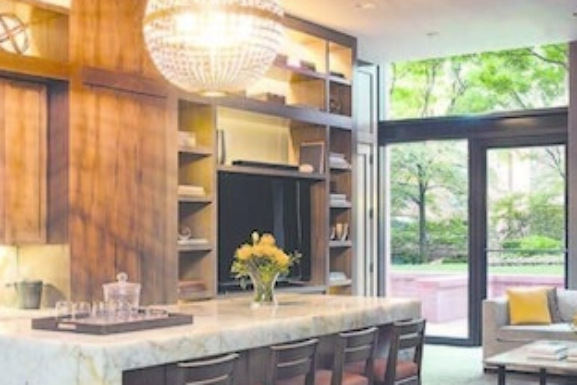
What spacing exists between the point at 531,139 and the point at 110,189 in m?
5.65

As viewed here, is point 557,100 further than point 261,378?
Yes

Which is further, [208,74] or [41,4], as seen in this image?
[41,4]

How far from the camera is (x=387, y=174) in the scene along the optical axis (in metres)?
11.2

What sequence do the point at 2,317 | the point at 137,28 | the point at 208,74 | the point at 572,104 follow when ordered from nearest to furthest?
the point at 208,74, the point at 2,317, the point at 137,28, the point at 572,104

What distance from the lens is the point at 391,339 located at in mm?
4986

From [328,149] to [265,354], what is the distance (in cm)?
452

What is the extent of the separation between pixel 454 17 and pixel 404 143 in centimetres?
271

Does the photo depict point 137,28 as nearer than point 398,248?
Yes

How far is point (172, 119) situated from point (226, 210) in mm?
1109

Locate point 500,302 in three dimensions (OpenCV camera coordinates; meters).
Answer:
(1.99, 1.04, 8.63)

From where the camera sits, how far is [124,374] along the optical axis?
388cm

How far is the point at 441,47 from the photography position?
32.5 ft

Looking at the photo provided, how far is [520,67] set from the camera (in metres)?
10.6

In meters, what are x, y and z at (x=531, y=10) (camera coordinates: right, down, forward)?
(2.16, -1.62, 8.31)

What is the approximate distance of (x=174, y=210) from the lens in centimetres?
693

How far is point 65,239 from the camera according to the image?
600 centimetres

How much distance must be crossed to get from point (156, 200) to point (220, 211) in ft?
3.35

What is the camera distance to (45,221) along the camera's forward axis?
20.0 ft

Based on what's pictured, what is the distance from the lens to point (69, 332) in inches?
146

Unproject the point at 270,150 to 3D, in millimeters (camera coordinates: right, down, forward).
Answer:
(-175, -402, 8819)

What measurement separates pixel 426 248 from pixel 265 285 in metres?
6.04

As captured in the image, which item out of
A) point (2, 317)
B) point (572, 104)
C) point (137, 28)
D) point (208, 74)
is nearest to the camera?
point (208, 74)
